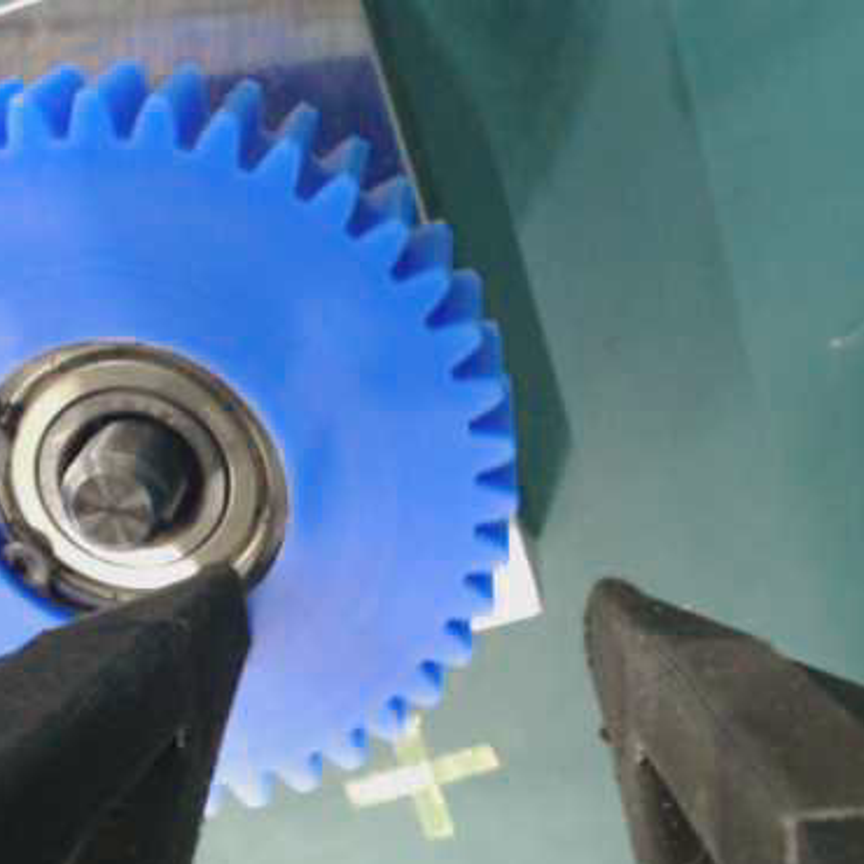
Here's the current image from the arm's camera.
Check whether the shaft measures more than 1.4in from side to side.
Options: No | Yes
No
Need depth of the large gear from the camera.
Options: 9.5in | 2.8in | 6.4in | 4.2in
6.4in
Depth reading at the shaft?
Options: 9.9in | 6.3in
6.3in
